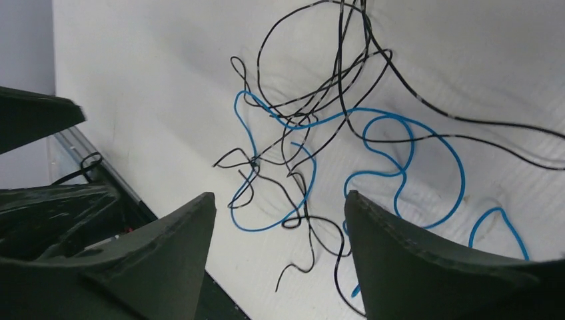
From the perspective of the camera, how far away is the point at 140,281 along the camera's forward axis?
7.2cm

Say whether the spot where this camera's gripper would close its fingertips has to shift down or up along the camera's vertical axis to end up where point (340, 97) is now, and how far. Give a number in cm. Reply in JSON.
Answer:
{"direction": "up", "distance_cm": 6.0}

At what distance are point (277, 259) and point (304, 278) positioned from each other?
3.0 centimetres

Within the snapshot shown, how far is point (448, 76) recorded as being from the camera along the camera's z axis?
0.509 ft

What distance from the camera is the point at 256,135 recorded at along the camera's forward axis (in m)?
0.244

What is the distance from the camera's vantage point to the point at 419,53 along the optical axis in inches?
6.34

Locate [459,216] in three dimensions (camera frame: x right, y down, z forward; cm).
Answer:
(10.6, 3.3, 16.6)

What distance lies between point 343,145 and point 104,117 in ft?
1.131

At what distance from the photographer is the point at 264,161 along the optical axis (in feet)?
0.801

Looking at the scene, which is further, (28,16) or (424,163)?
(28,16)

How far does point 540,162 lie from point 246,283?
0.840 feet

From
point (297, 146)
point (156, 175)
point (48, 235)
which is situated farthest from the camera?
point (156, 175)

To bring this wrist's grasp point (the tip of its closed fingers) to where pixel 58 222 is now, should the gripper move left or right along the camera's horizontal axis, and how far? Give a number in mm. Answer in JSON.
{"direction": "left", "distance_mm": 104}

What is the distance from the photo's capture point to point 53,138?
570 mm

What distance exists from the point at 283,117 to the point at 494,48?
0.443 ft

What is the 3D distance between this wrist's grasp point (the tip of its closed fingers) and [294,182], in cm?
8.3

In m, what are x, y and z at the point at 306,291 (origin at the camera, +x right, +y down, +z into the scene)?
(0.024, 0.114, 0.248)

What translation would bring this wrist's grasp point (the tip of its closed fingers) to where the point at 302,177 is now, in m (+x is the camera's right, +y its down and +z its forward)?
(0.020, -0.005, 0.076)

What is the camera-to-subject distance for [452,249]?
74 mm

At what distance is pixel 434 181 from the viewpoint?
0.558ft

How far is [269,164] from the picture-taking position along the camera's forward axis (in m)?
0.242

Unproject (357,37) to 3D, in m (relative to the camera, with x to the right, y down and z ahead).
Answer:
(0.050, -0.077, 0.179)

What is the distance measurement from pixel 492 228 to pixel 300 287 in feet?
0.512

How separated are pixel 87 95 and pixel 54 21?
13.4 centimetres

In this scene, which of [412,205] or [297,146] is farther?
[297,146]

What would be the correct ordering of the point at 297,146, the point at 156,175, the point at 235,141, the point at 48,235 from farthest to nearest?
the point at 156,175 → the point at 235,141 → the point at 297,146 → the point at 48,235

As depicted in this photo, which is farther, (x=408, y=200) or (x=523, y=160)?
(x=408, y=200)
